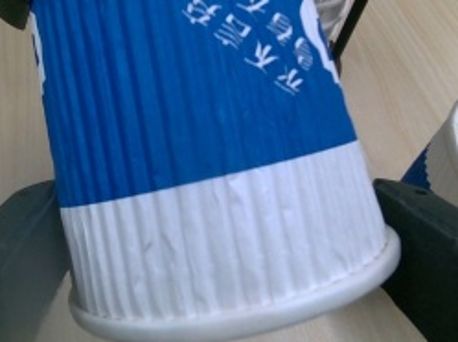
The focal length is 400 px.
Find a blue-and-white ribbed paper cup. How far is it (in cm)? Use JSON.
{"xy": [230, 236], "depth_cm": 5.7}
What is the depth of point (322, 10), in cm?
20.3
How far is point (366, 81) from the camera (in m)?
0.28
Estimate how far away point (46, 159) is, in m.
0.24
